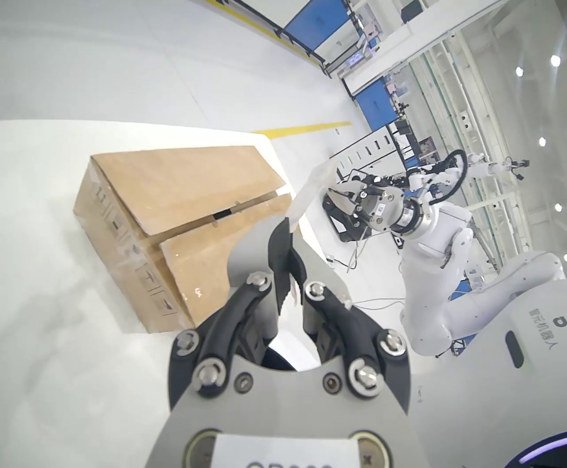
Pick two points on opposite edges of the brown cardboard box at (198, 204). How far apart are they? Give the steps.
True span ≈ 34.1 cm
Edges: (106, 265), (265, 161)
Span in the image = √((265 - 106)² + (265 - 161)²) = 190 px
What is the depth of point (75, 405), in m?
0.252
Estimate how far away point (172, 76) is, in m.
1.339
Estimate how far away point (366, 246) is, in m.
3.134
